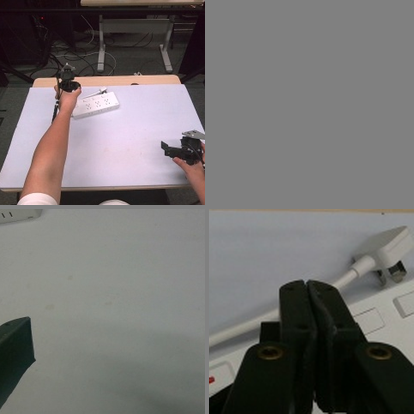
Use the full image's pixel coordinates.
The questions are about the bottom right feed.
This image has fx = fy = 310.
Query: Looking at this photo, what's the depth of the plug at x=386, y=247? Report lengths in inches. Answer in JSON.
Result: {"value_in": 8.4}
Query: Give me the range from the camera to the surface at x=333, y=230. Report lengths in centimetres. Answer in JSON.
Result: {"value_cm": 25.1}
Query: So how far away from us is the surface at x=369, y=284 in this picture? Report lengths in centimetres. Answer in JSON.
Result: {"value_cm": 24.3}
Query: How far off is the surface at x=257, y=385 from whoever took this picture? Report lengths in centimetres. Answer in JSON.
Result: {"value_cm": 6.3}
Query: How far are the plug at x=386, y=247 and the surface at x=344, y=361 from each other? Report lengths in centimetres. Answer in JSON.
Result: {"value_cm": 15.0}
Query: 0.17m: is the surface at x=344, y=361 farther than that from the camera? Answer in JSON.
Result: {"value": false}
